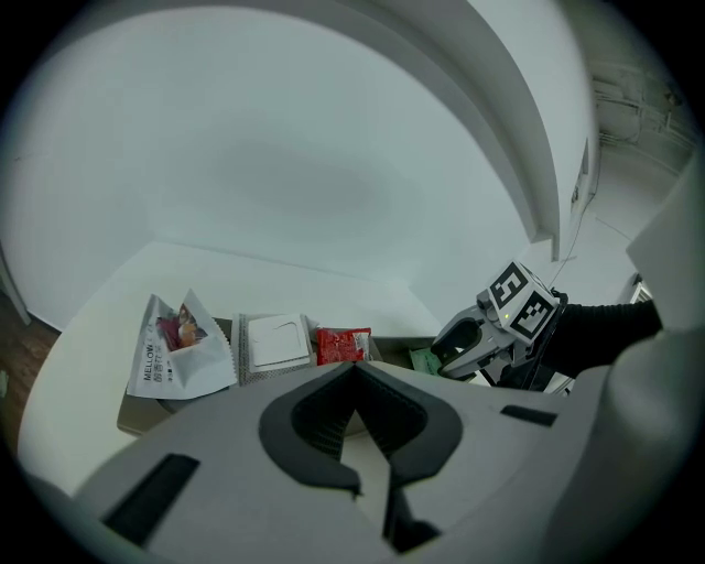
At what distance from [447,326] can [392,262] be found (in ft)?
0.973

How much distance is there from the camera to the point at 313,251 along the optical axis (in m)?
0.419

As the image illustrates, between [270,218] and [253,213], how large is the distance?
0.039m

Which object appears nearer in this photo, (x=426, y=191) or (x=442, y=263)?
(x=426, y=191)

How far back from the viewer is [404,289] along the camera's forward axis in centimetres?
60.9

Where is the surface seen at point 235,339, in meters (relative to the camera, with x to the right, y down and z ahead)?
(-0.101, 0.050, 0.122)

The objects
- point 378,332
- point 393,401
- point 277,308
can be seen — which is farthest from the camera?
point 378,332

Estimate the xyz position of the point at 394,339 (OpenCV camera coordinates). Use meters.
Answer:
(0.069, 0.095, 0.260)

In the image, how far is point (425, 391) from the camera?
0.205ft

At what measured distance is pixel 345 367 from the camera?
9.8 cm

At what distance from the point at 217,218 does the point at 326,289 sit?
0.983 feet

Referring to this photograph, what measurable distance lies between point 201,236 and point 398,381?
1.508ft

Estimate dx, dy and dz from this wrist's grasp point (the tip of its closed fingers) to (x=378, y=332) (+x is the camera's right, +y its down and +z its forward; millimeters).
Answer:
(47, 53, 231)

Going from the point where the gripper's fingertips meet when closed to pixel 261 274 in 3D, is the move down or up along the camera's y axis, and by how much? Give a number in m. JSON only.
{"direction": "up", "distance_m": 0.069}

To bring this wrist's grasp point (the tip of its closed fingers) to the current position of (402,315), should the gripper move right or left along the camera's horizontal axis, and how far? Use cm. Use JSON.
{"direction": "right", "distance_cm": 13.0}

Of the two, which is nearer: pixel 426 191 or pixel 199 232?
pixel 199 232

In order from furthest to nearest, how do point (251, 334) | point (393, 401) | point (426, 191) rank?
point (426, 191)
point (251, 334)
point (393, 401)

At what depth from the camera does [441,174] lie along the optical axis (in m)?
0.403

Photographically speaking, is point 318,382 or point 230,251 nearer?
point 318,382

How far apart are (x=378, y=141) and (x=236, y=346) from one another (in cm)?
45.2

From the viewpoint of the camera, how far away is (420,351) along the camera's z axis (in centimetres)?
30.2

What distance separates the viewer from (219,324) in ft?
0.449

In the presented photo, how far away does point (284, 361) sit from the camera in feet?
0.399

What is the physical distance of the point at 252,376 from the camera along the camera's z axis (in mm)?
106

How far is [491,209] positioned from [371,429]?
843 mm

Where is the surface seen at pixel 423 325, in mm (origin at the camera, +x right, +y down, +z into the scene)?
(202, 124, 445)

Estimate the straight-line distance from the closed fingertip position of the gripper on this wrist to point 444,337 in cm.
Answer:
22.2
